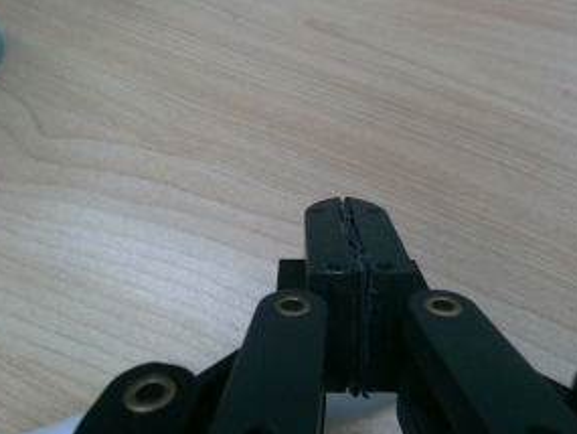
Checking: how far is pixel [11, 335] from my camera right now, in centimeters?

approximately 14.5 cm

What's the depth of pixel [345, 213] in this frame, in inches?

approximately 4.1 in

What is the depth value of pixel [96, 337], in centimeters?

approximately 14.2 cm

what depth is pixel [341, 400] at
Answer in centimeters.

approximately 10.9 cm

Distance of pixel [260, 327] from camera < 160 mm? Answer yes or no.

yes

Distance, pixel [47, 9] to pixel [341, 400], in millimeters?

approximately 238 mm

